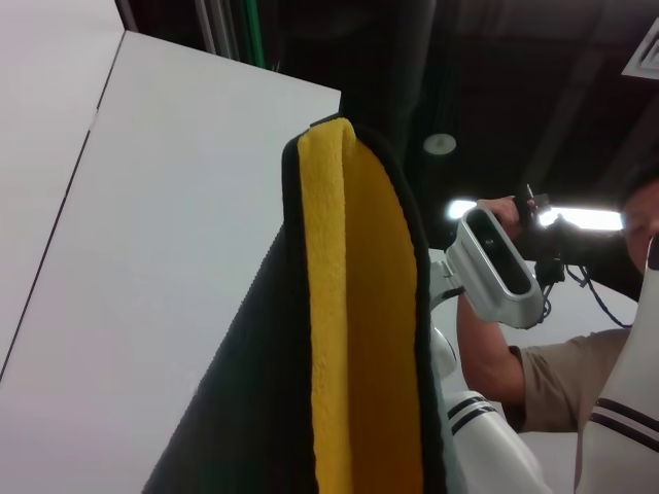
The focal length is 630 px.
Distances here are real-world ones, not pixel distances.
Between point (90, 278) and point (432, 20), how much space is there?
239.4 centimetres

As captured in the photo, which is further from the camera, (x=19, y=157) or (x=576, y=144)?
(x=576, y=144)

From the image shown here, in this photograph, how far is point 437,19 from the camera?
3.085m

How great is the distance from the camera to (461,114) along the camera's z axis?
12.678 ft

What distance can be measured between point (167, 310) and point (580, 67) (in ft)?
9.757

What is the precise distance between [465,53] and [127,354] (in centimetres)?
291.3

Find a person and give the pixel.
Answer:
(577, 369)

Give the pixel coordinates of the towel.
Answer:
(361, 341)

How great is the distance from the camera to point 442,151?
4.244 m

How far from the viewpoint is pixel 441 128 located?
405.2cm

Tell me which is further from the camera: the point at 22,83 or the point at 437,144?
the point at 437,144

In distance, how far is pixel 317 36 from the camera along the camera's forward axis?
9.527 ft

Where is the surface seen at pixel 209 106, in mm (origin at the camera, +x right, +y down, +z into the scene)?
(-193, -245, 1072)

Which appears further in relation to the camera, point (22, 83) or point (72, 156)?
point (72, 156)

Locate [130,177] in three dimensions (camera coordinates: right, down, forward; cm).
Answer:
(-29.9, -11.3, 97.8)

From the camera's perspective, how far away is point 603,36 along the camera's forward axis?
2987 millimetres

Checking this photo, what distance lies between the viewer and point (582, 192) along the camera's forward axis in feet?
14.145

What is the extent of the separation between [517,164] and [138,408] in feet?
12.414

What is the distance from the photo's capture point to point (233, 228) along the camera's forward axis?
0.982 metres
